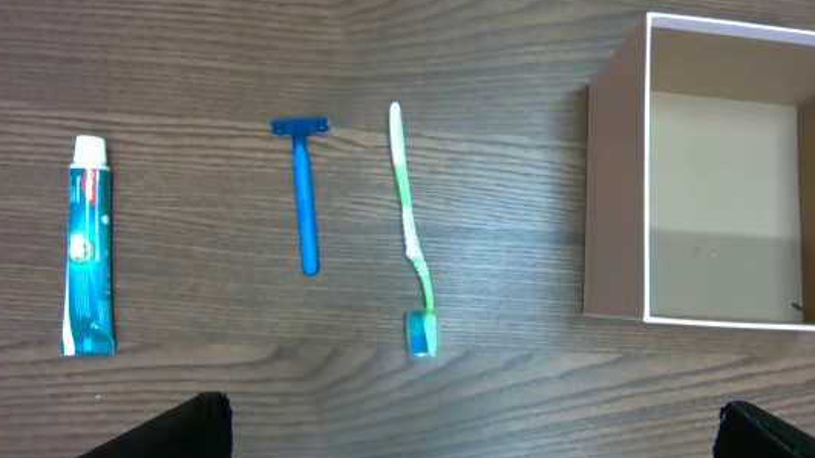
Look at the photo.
Q1. Is the teal toothpaste tube neither left of the centre nor in the exact middle of the photo?
a. no
b. yes
A1. a. no

Q2. Would turning the camera right swing it away from or toward the teal toothpaste tube?
a. toward
b. away from
A2. b. away from

